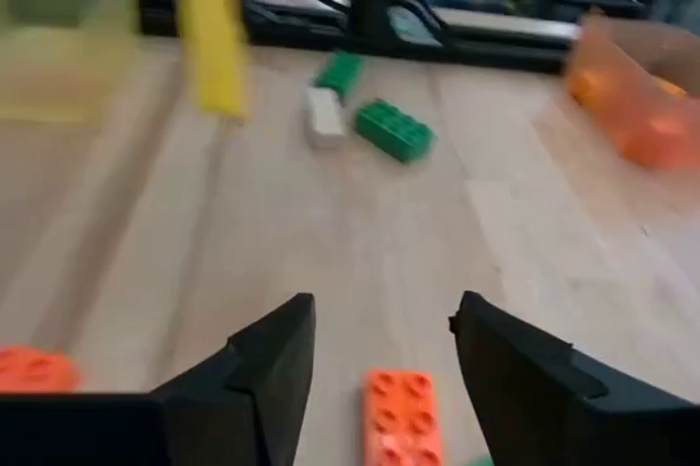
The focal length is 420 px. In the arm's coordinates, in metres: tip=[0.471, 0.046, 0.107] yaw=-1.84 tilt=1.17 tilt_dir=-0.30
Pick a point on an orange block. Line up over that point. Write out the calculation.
Orange block: pixel (403, 416)
Going straight down, the gripper lands at: (359, 441)
Offset right in the picture: about 0.019 m
Offset up in the picture: about 0.010 m
Picture right, in the arm's axes = (cos(yaw), sin(yaw)) = (cos(-1.84), sin(-1.84)) = (-0.266, -0.964)
Picture up, in the arm's axes = (-sin(yaw), cos(yaw)) = (0.964, -0.266)
Move = offset right * picture right + offset up * picture up = 0.019 * (-0.266, -0.964) + 0.010 * (0.964, -0.266) = (0.005, -0.021) m
New position = tip + move = (0.471, 0.046) + (0.005, -0.021) = (0.476, 0.025) m
Length of the move = sqrt(0.005^2 + (-0.021)^2) = 0.022 m
Already lined up (within 0.02 m)? 0.022 >= 0.02, so no
